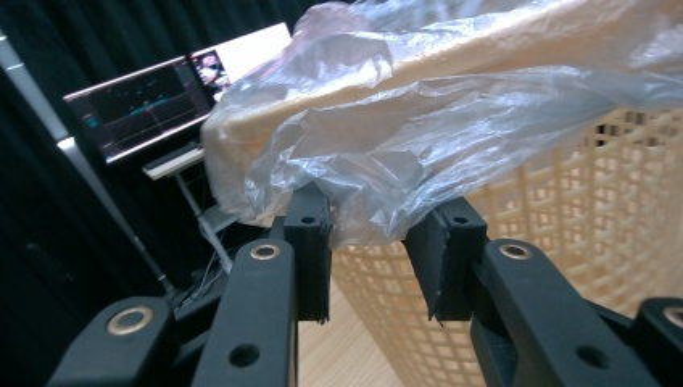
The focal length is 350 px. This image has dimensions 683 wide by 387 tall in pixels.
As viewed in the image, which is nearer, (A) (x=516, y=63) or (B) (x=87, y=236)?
(A) (x=516, y=63)

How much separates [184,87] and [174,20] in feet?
1.343

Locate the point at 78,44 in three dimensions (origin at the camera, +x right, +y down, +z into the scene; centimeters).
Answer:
(-127.7, -72.4, 168.6)

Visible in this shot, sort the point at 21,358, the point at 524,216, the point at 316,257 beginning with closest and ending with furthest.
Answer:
the point at 316,257, the point at 524,216, the point at 21,358

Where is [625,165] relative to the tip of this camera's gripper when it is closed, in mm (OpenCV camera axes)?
(88, -16, 7)

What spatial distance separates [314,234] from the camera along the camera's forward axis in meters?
0.081

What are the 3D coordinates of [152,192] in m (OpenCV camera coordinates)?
(-1.045, -0.001, 1.933)

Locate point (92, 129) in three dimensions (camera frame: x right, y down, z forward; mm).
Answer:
(-1150, -293, 1608)

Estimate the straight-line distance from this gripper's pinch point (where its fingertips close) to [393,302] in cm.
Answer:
8.6

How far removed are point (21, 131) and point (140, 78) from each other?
1.892ft

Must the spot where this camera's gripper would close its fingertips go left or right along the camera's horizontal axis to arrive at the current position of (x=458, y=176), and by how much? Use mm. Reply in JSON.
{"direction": "right", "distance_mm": 20}

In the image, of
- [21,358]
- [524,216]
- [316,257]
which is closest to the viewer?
[316,257]

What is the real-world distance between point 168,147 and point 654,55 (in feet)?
6.626

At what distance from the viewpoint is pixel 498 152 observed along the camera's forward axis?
0.092 meters

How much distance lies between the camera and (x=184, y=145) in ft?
6.134

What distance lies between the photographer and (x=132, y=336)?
55mm

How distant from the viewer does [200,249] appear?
83.02 inches

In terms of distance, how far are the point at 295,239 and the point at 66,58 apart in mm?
2153

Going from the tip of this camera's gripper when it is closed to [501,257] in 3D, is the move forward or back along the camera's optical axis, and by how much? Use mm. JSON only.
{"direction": "back", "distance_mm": 41}

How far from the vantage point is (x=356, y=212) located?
95 millimetres

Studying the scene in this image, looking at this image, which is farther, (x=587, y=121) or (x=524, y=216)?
(x=524, y=216)

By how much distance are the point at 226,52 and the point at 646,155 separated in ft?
7.003

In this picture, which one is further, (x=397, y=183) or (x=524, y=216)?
(x=524, y=216)

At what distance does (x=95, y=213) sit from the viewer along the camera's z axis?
5.931ft

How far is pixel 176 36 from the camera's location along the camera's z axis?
1.935 metres

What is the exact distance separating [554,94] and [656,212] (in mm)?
99

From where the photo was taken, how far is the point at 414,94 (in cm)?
9.6
